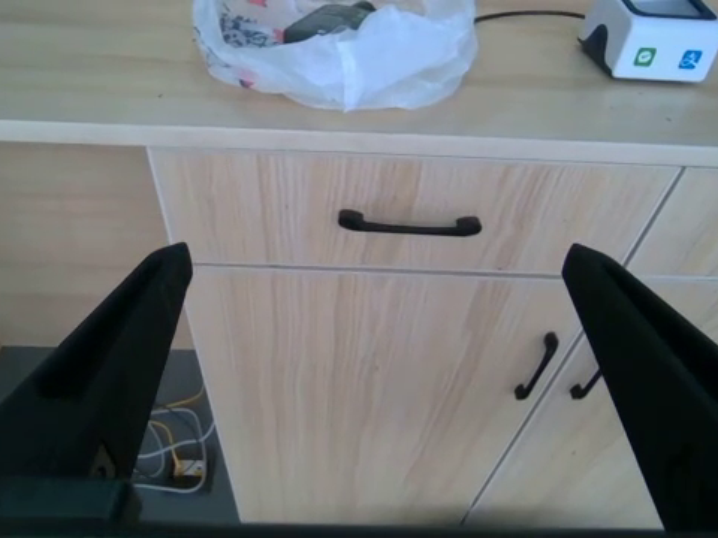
Sliding the drawer handle over to the white barcode scanner would move it in the image in this vertical direction: up.
To reach the white barcode scanner, the cupboard drawer located at (x=253, y=202) would have to move horizontally in the image, toward the right.
The cupboard drawer located at (x=253, y=202) is offset from the drawer handle located at (x=467, y=229), in the camera's directions, by 19.3 cm to the left, 2.3 cm up and 1.1 cm back.
